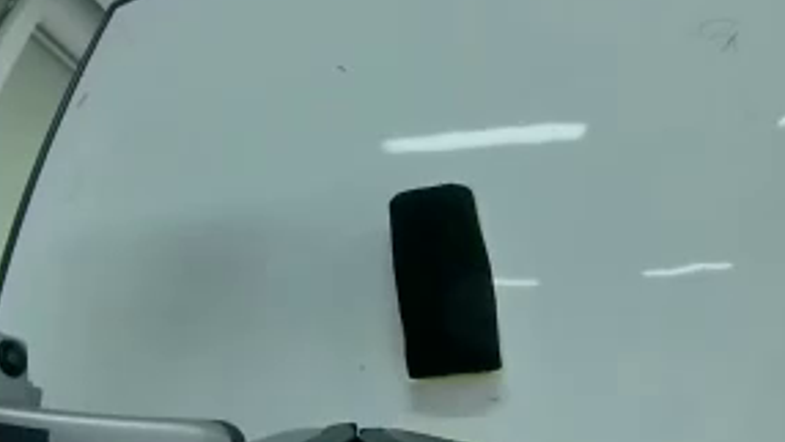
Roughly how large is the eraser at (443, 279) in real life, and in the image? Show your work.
True span ≈ 11.7 cm
Edges: (432, 188), (455, 373)
Span in the image = √((455 - 432)² + (373 - 188)²) = 186 px
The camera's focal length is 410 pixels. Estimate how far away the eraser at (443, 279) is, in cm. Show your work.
Depth = focal length × true span / span in the image = 410 × 11.7 / 186 = 25.8 cm
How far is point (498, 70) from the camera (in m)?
0.305
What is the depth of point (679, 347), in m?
0.191
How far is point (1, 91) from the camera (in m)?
1.483
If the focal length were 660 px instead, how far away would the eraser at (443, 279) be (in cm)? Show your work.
Depth = focal length × true span / span in the image = 660 × 11.7 / 186 = 41.5 cm
